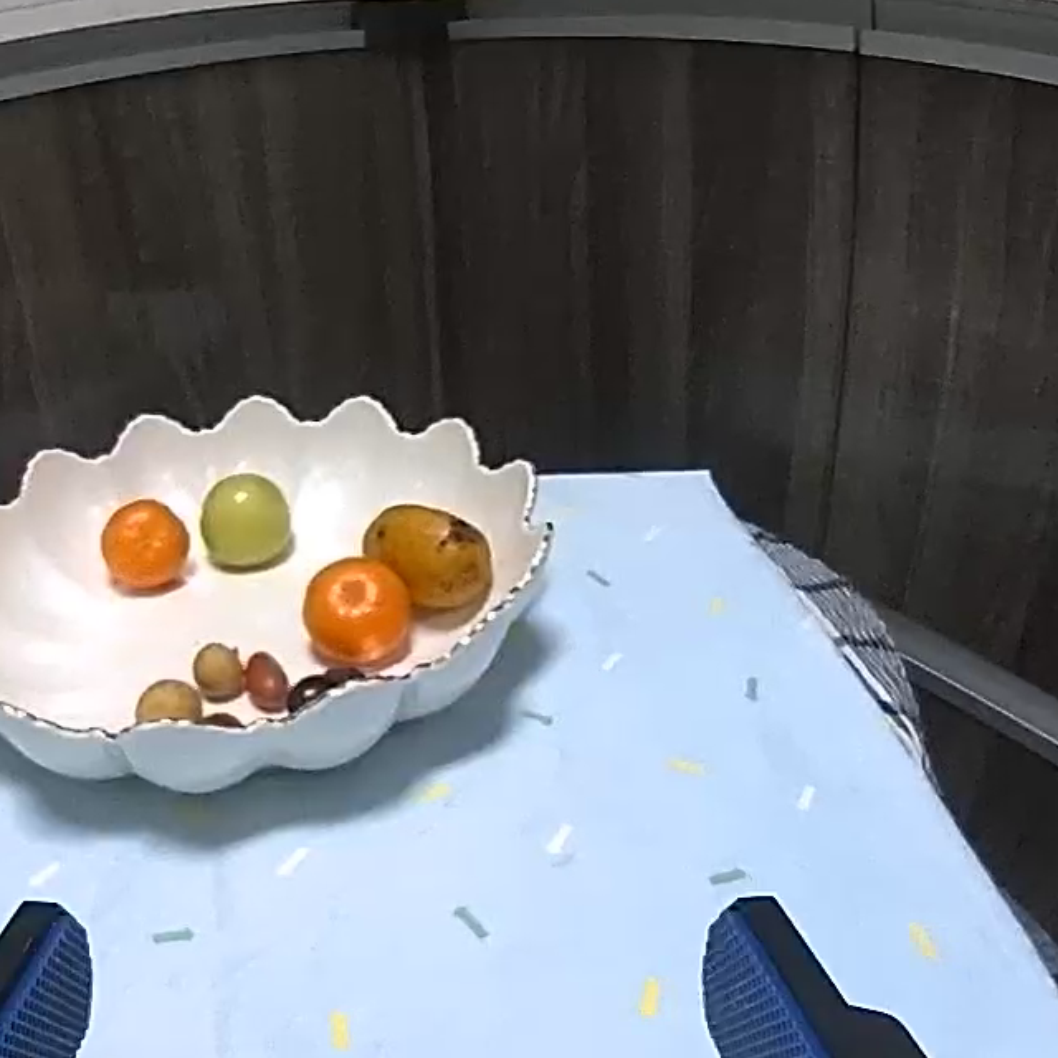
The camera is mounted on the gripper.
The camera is 10 inches above the table.
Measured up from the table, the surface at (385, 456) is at 2 inches.
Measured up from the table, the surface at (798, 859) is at 0 inches.
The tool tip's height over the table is 6 inches.
